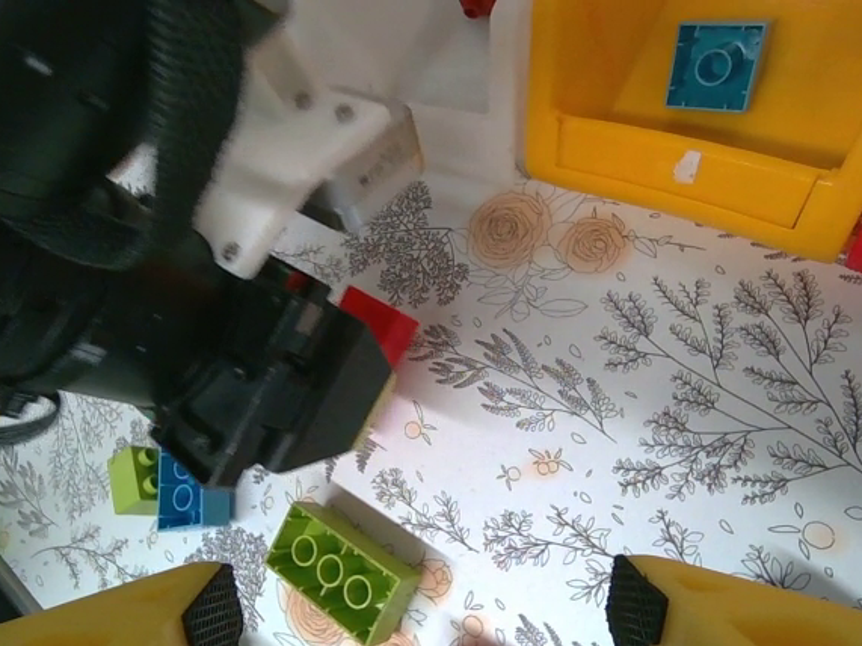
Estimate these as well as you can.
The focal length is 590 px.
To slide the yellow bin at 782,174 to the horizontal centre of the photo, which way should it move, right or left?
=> Left.
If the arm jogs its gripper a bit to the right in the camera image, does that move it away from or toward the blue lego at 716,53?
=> Toward.
